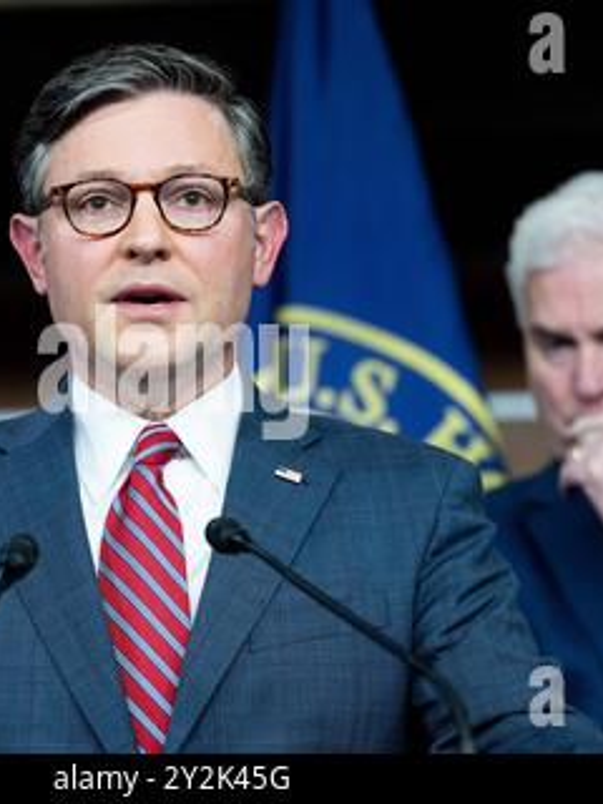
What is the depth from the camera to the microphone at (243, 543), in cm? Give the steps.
Opposite edges: (210, 520), (474, 738)
Actual size across the line of sight ≈ 29.5 cm
Size in pixels = √((474 - 210)² + (738 - 520)²) = 342 px
Focal length ≈ 1910 px
Depth = focal length · actual size / size in pixels = 1910 · 29.5 / 342 = 164.8 cm
